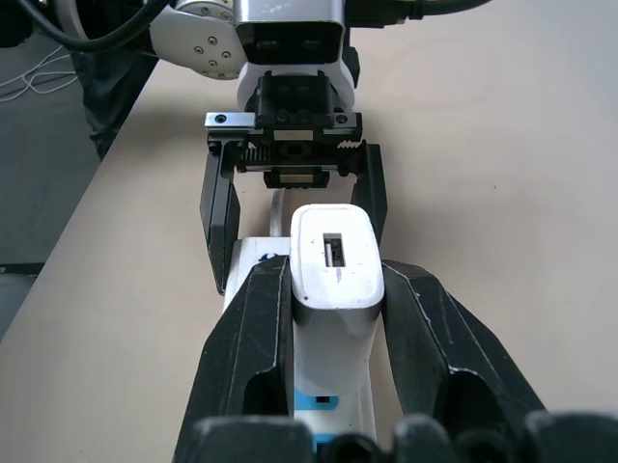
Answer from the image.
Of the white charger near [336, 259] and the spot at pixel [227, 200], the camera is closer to the white charger near [336, 259].
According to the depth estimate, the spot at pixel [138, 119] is 11.5 in from the camera.
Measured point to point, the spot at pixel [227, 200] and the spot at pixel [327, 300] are 3.8 in apart.
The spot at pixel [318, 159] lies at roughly 8.0 in from the camera.
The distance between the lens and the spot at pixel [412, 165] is 10.1 in.
